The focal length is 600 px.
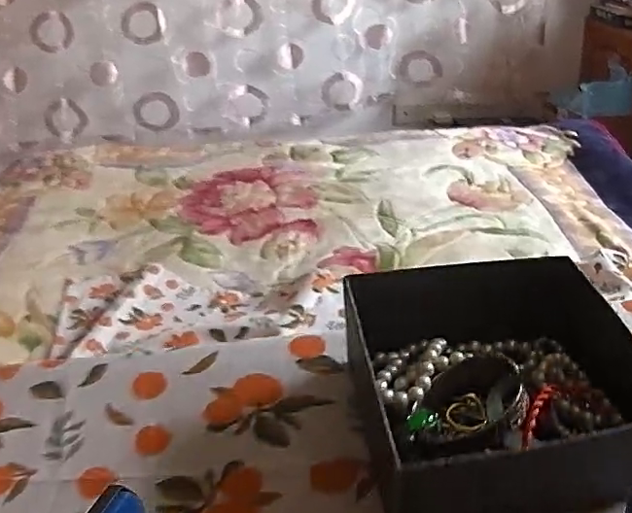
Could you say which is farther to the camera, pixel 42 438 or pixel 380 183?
pixel 380 183

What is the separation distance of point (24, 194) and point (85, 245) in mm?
278

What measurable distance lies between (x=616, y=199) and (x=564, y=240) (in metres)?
0.259

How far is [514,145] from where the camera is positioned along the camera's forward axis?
134.3 cm

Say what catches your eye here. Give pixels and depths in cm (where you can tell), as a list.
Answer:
- black open box [544, 480]: 21.1 cm
- floral bedspread [272, 213]: 109.3 cm
- pearl string [413, 363]
- green stone [415, 422]: 25.8 cm
- dark bangle [486, 393]

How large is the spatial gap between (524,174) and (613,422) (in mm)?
1041

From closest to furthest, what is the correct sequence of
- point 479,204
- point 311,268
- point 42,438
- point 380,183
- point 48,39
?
1. point 42,438
2. point 311,268
3. point 479,204
4. point 380,183
5. point 48,39

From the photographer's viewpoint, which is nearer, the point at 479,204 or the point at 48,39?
the point at 479,204

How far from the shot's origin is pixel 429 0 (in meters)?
1.936

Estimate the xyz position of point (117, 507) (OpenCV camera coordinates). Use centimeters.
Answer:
(-3.8, 4.5, 9.9)

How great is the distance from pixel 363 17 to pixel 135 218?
1237mm

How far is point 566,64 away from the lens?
2.074 metres

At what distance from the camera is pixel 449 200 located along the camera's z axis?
43.53 inches

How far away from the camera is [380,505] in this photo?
0.812 feet

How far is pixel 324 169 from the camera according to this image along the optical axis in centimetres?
124.1

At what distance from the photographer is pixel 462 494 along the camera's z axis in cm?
20.8

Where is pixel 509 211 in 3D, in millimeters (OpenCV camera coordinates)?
(352, -87, 1060)

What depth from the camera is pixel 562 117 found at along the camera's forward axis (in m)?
1.846
